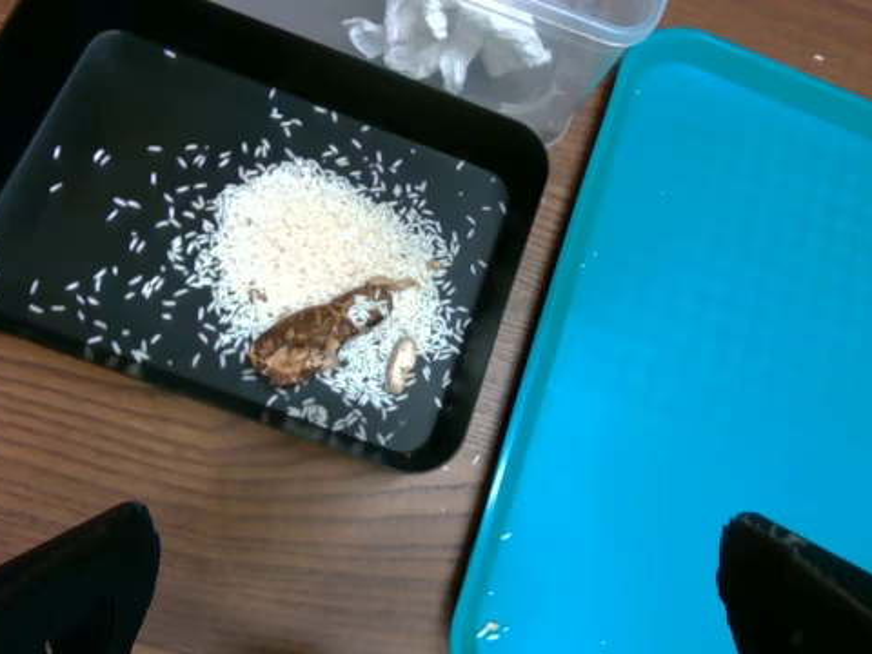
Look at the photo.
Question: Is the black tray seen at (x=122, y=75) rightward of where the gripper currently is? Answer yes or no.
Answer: No.

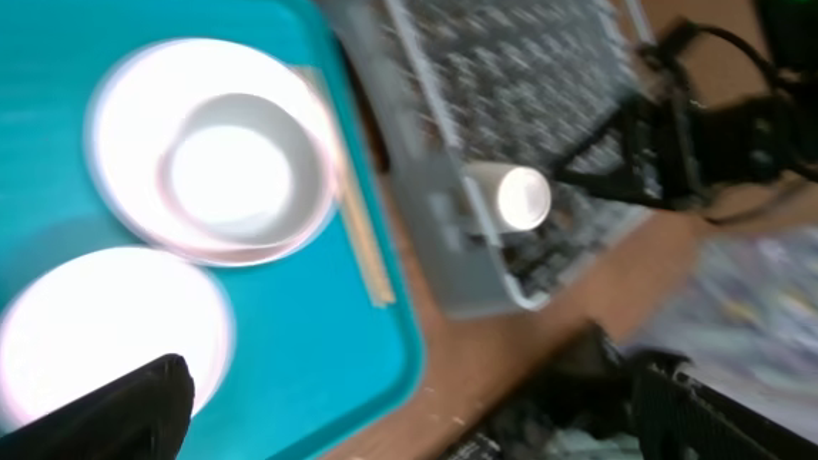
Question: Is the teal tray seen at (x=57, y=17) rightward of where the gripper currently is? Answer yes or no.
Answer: No.

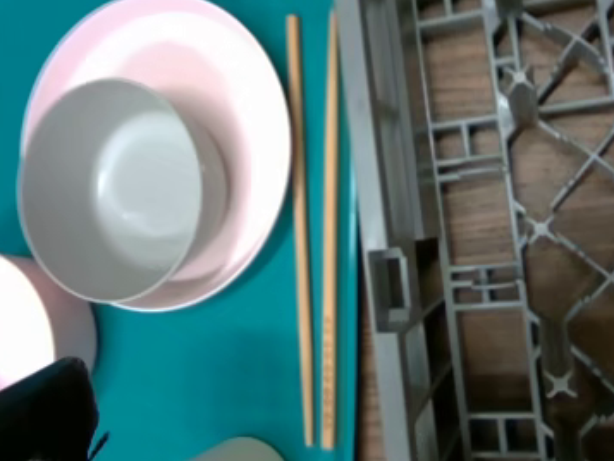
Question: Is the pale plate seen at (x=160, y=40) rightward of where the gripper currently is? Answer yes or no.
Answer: No.

